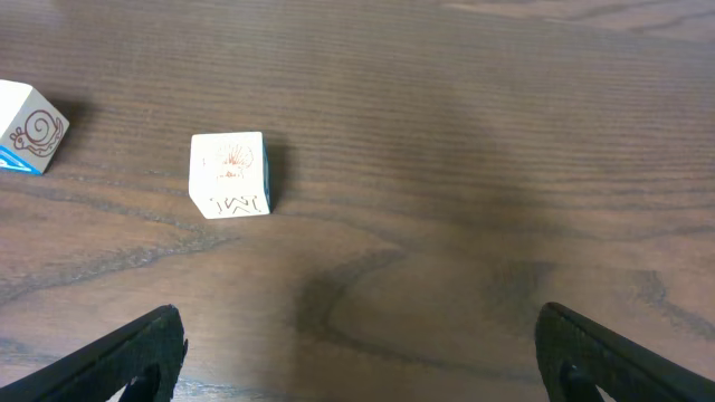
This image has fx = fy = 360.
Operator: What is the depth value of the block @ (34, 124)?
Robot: 0.160 meters
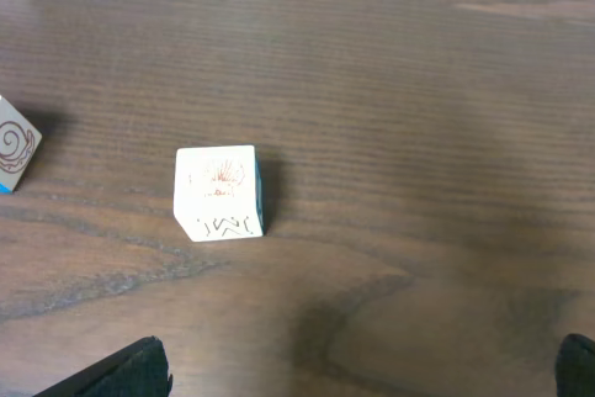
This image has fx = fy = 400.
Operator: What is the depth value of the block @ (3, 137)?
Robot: 0.160 meters
